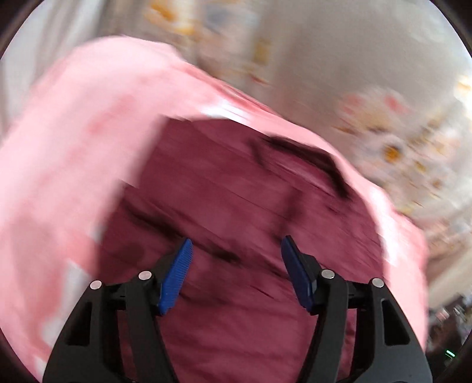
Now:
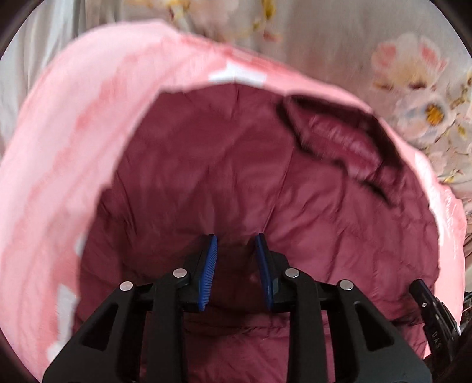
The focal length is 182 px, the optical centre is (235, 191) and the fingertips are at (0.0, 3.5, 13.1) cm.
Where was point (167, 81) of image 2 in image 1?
[171, 107]
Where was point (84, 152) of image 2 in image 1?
[97, 155]
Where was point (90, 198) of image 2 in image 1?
[103, 196]
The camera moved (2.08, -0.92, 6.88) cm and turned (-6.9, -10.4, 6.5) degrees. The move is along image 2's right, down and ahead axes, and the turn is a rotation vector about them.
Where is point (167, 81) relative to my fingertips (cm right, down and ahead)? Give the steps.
In image 1: (171, 107)
Lens distortion: too large to triangulate
Depth by eye ≈ 22.7 cm
Right of the camera ≈ -10.5 cm
Down from the camera ≈ -16.9 cm
Offset = (right, down, depth) - fingertips = (-10.5, -16.9, 22.7) - (0.0, 3.5, 13.1) = (-10.5, -20.4, 9.6) cm
Is that point where the fingertips would close? no
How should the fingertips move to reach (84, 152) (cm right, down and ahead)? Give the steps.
In image 1: (97, 155)
Lens distortion: too large to triangulate
Depth by eye ≈ 16.9 cm
Right of the camera ≈ -19.3 cm
Down from the camera ≈ -4.9 cm
Offset = (right, down, depth) - fingertips = (-19.3, -4.9, 16.9) - (0.0, 3.5, 13.1) = (-19.3, -8.4, 3.8) cm
Is that point where the fingertips would close? no
